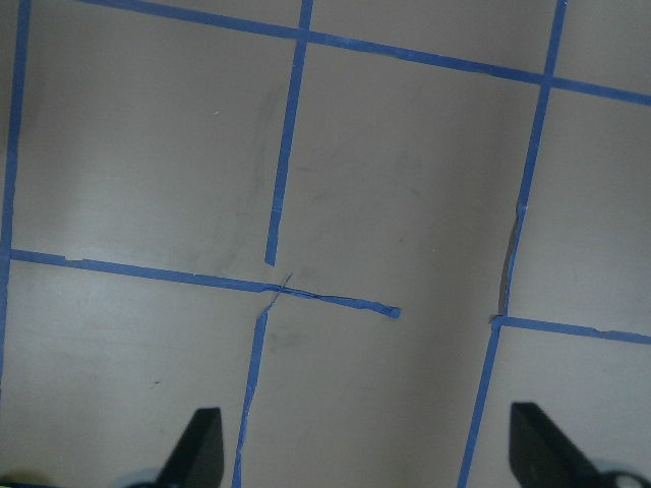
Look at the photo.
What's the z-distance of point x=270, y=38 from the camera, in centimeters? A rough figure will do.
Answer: It's roughly 43 centimeters from the lens.
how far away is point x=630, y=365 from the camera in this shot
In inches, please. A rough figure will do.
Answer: Estimated at 20 inches.
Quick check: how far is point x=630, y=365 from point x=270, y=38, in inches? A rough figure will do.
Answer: The distance is about 20 inches.
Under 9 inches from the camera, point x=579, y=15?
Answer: No.
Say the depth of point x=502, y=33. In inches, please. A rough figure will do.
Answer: Roughly 18 inches.
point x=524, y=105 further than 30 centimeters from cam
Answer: Yes.
